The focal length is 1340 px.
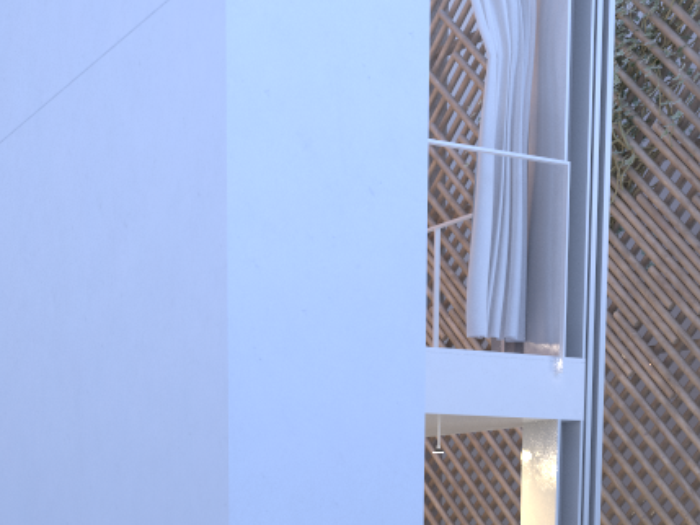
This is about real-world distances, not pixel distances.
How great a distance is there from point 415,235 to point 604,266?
271 cm

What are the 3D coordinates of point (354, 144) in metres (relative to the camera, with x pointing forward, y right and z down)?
(1.20, 0.00, -0.09)

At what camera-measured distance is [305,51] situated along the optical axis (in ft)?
3.89

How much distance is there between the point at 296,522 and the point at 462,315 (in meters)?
5.64

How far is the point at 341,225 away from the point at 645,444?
485 centimetres

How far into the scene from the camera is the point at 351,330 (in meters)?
1.17

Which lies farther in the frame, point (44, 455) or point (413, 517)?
point (44, 455)

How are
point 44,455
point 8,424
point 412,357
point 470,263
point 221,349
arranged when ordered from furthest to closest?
point 470,263
point 8,424
point 44,455
point 412,357
point 221,349

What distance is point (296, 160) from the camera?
1166mm

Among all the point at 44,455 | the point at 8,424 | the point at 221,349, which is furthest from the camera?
the point at 8,424

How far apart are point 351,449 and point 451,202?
19.0ft

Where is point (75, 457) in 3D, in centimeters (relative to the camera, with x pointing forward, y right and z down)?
(139, -28, 19)

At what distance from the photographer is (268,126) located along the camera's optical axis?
3.80ft

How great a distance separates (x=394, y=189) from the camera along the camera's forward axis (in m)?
1.21

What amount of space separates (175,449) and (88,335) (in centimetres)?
24

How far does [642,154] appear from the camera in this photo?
6000mm

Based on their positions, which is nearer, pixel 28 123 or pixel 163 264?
pixel 163 264

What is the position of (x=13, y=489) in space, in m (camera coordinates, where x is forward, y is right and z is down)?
(1.56, -0.39, 0.26)

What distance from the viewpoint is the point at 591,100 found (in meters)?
3.90

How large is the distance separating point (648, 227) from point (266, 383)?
497cm

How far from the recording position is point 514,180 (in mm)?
3867

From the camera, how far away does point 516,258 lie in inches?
150

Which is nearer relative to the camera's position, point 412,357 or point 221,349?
point 221,349
